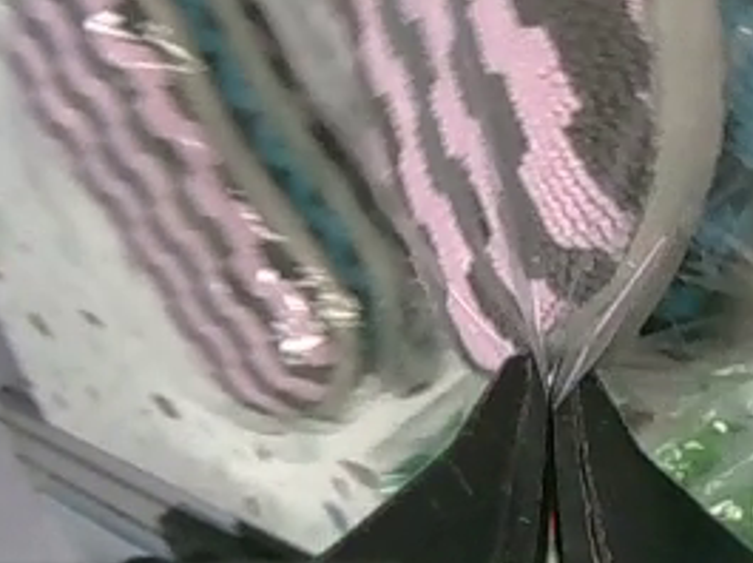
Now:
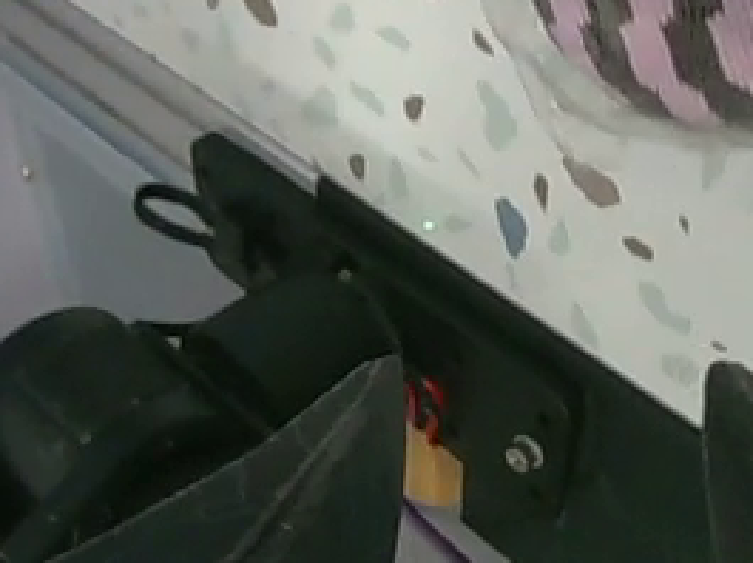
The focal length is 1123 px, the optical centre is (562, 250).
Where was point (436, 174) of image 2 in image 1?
[292, 497]
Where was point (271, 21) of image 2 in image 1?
[177, 416]
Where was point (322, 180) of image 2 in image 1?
[238, 523]
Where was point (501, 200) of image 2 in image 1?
[329, 503]
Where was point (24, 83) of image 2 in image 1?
[64, 507]
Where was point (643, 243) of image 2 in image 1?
hidden
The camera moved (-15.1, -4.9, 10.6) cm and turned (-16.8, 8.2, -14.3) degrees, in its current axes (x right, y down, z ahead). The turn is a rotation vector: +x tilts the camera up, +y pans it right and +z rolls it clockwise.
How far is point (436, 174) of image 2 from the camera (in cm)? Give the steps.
Match in image 1: (292, 497)
Lens distortion: small
Without the rotation = (292, 497) rotated by (16.8, -8.2, 14.3) degrees = (106, 73)
Shift in x = 106 − 436 = -330 px
Pixels from centre = 106 − 562 = -456 px
Depth = (focal length × move right − pixels from centre × move ahead) / shift = (1123 × (-15.1) − (-456) × 10.6) / (-330) = (-16957.3 − (-4833.6)) / (-330) = -12123.7 / (-330) = 36.7 cm
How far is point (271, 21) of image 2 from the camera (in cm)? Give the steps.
Match in image 1: (177, 416)
Lens distortion: small
Without the rotation = (177, 416) rotated by (16.8, -8.2, 14.3) degrees = (-8, -43)
Shift in x = -8 − 271 = -279 px
Pixels from centre = -8 − 562 = -570 px
Depth = (focal length × move right − pixels from centre × move ahead) / shift = (1123 × (-15.1) − (-570) × 10.6) / (-279) = (-16957.3 − (-6042)) / (-279) = -10915.3 / (-279) = 39.1 cm
